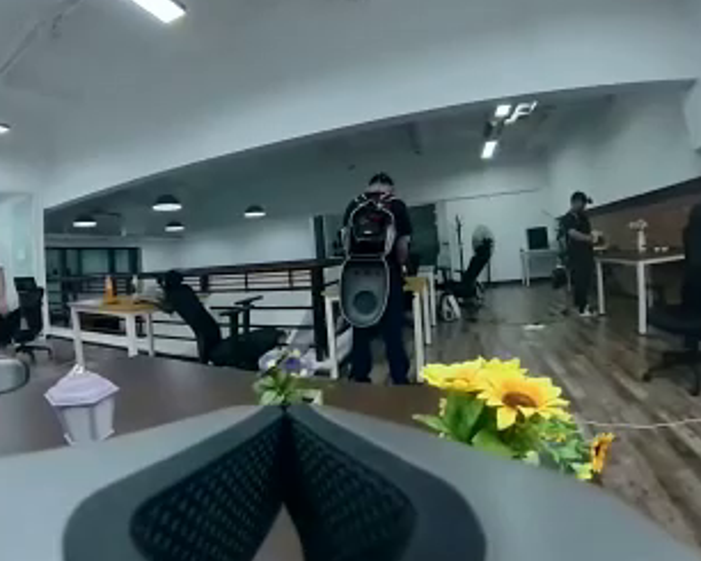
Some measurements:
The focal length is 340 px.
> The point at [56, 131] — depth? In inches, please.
Somewhere near 151.6in.
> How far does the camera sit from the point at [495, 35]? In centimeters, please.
The depth is 228.0cm.
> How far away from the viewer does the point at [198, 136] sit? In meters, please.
Looks like 3.135m.
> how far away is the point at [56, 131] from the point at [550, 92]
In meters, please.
Best guess: 6.424m.
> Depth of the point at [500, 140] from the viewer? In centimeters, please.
474.4cm, roughly.
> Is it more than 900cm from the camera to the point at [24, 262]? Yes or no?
no
